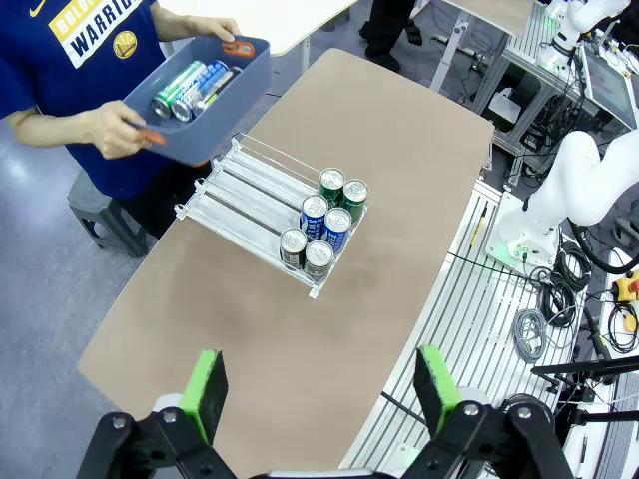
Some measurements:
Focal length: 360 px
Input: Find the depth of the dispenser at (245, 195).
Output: 833 millimetres.
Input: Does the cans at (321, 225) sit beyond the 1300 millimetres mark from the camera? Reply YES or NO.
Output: NO.
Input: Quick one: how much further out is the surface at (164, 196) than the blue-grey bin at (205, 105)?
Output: 424 millimetres.
